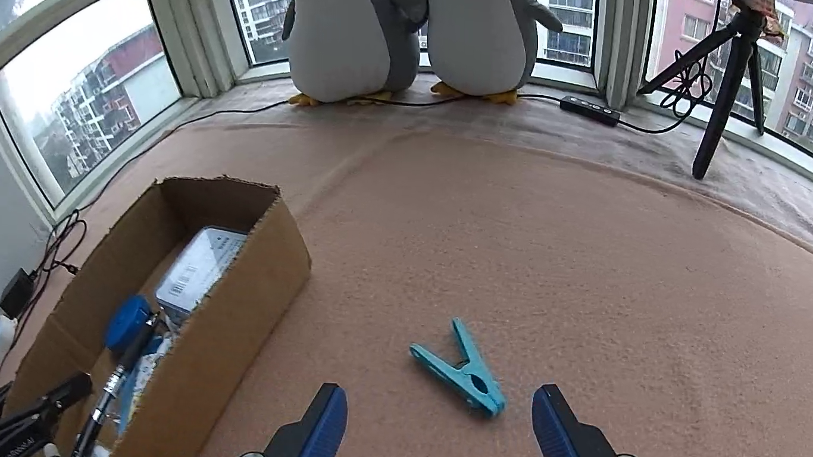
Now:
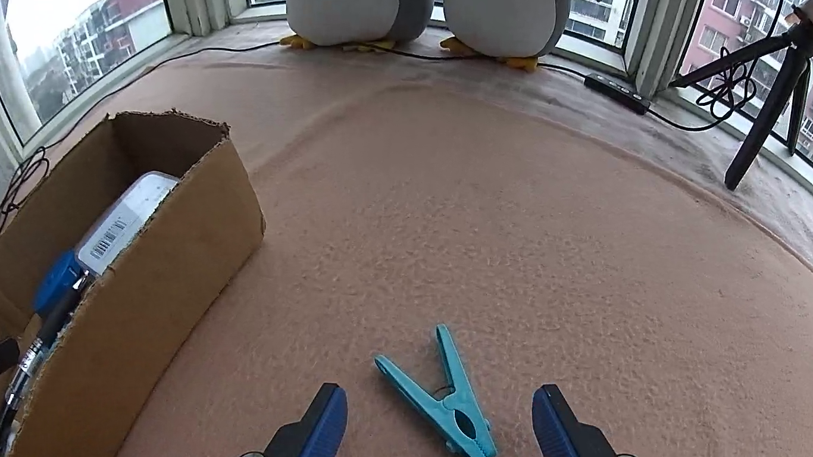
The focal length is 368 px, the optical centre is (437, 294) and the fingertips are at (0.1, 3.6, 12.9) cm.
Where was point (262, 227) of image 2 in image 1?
[309, 262]
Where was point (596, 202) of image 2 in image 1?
[574, 212]
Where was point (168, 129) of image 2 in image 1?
[220, 191]
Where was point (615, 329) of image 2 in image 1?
[593, 308]
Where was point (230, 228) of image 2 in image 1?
[288, 264]
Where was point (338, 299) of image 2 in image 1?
[377, 310]
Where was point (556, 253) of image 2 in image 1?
[541, 257]
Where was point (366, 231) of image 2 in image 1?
[392, 258]
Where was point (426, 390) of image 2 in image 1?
[450, 364]
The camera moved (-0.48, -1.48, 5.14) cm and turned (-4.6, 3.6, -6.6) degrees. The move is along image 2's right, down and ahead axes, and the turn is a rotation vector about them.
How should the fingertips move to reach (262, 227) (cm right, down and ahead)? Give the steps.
Match in image 1: (309, 262)
Lens distortion: too large to triangulate
Depth ≈ 16.8 cm
Right of the camera ≈ -8.8 cm
Down from the camera ≈ -3.4 cm
From the fingertips = (right, down, depth) - fingertips = (-8.8, -3.4, 16.8) - (0.1, 3.6, 12.9) = (-8.9, -7.0, 3.9) cm
Between the fingers? no
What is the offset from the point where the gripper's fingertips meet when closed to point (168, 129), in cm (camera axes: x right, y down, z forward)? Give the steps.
Match in image 1: (220, 191)
Lens distortion: too large to triangulate
Depth ≈ 14.3 cm
Right of the camera ≈ -14.5 cm
Down from the camera ≈ -8.9 cm
From the fingertips = (right, down, depth) - fingertips = (-14.5, -8.9, 14.3) - (0.1, 3.6, 12.9) = (-14.6, -12.5, 1.4) cm
Between the fingers? no
